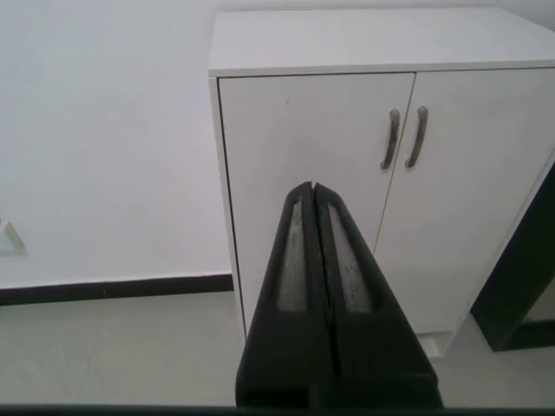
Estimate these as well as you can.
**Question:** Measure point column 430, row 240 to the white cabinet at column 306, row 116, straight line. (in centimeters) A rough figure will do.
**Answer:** around 34 cm

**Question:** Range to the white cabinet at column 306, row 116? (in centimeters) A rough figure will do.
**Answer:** around 47 cm

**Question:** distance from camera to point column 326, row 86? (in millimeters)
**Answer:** around 448 mm

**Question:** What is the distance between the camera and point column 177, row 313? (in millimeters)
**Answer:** around 1044 mm

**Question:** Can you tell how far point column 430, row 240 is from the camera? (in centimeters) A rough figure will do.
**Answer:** around 65 cm

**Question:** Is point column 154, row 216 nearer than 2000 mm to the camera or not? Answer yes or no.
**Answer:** yes

